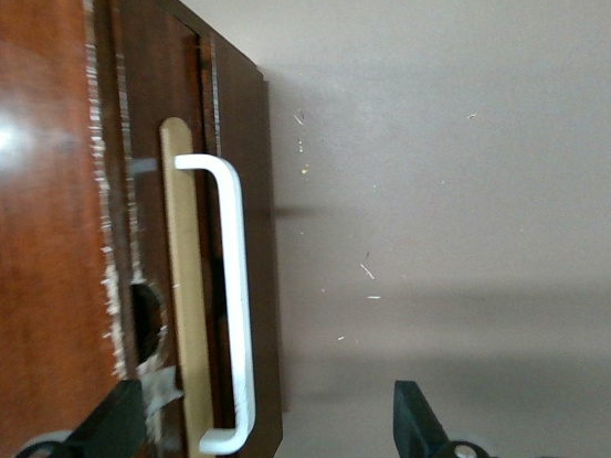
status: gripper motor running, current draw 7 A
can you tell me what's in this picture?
a dark brown wooden door or cabinet with a white handle on a pale strip stands next to a plain greyish surface with small bits of debris, and two black gripper fingers show at the bottom.
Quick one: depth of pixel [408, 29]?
About 0.341 m
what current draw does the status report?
7 A
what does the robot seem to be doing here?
it looks like it's going for the handle to open or close a wooden door.
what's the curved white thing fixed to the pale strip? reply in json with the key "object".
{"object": "handle"}
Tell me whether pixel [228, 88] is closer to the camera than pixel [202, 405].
No
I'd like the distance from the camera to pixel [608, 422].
About 0.337 m
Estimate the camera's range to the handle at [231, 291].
About 0.219 m
